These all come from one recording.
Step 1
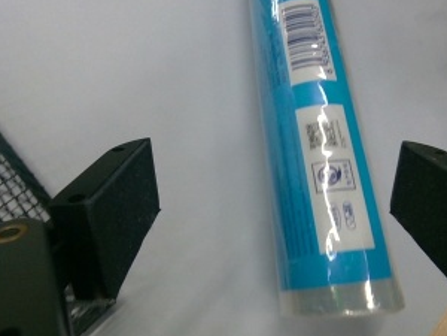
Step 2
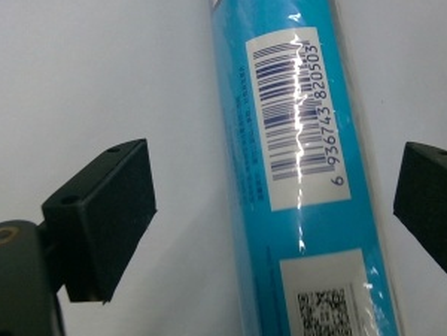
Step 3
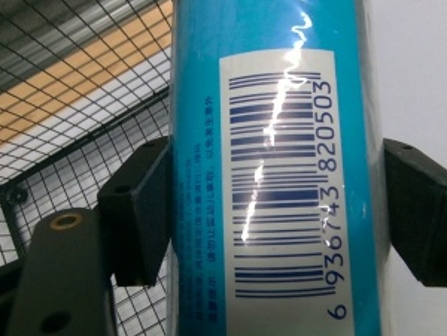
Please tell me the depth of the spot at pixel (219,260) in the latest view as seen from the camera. Around 6.5 centimeters
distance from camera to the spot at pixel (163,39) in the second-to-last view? Around 18.2 centimeters
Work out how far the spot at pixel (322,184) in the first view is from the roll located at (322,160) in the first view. Around 1.2 centimeters
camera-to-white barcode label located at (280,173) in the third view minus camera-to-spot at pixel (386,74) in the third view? Around -19.1 centimeters
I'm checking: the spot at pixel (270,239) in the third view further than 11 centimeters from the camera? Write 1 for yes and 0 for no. 0
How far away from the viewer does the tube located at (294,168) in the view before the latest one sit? Around 10.3 centimeters
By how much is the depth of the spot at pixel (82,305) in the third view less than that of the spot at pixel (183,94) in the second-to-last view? 12.2 centimeters
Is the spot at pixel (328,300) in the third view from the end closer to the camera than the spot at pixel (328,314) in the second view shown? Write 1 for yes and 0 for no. 0
